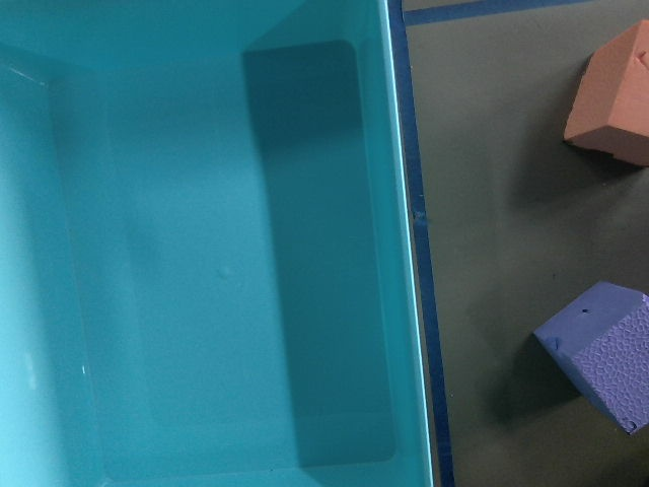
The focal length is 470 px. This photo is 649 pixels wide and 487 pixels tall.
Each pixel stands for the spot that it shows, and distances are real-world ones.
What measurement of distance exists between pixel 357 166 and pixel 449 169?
6.4 centimetres

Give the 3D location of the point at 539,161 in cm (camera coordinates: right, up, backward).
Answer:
(14.8, 5.8, -32.6)

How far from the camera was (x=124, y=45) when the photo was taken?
29.8cm

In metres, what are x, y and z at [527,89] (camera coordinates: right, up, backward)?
(0.139, 0.107, -0.322)

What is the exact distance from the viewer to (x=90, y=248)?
34.4 centimetres

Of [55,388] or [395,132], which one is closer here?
[395,132]

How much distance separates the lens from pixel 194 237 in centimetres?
34.0

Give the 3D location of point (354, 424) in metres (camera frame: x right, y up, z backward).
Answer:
(0.022, -0.131, -0.347)

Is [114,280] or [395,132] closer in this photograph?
[395,132]

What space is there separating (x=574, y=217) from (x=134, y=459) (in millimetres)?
367

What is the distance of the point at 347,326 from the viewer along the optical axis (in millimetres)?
340

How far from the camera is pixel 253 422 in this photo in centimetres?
35.0

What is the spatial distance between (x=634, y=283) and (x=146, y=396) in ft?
1.184

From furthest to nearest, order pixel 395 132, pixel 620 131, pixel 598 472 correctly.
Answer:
pixel 598 472 > pixel 620 131 > pixel 395 132

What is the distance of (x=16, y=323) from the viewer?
0.972ft

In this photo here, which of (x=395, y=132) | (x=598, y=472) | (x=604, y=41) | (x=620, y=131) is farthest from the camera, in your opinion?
(x=598, y=472)

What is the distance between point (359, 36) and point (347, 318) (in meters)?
0.191

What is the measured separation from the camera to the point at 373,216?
33.3 centimetres

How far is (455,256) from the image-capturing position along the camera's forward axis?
0.334 meters

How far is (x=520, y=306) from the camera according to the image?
335 millimetres

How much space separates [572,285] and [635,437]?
122 millimetres
